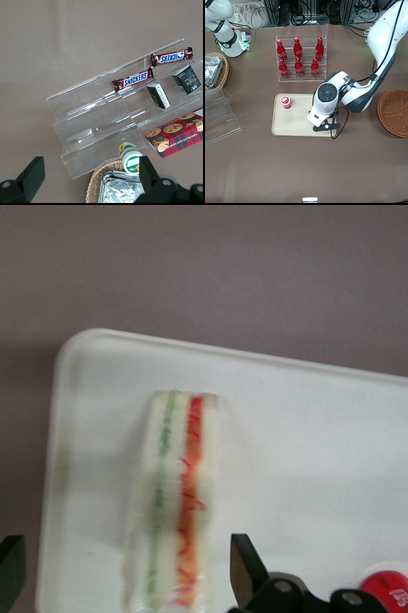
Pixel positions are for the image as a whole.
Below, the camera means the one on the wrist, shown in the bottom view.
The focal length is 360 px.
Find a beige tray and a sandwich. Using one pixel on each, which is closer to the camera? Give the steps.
Beige tray: at (315, 446), depth ≈ 29.0 cm
Sandwich: at (176, 494), depth ≈ 22.1 cm
Comparison: 22.1 < 29.0
Closer: sandwich
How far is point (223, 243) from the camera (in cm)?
26.4
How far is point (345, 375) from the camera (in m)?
0.28
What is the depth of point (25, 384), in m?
0.28
